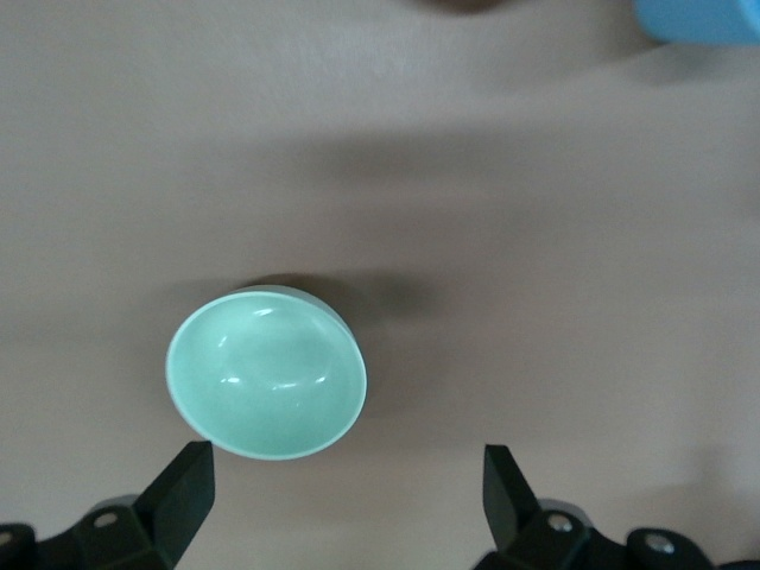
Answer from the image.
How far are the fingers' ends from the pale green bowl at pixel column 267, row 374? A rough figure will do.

around 21 centimeters

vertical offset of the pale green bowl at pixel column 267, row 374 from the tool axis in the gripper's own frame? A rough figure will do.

down by 3 centimeters

